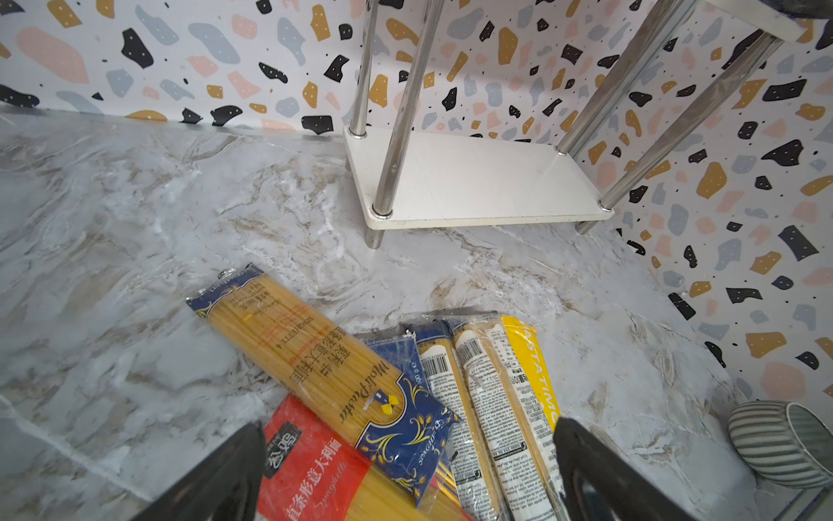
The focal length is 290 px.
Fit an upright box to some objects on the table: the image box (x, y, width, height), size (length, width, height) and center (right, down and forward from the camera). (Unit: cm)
1. yellow pasta package: [187, 264, 272, 241]; [28.0, 7.3, 6.2]; [-9.8, 9.9, 29.2] cm

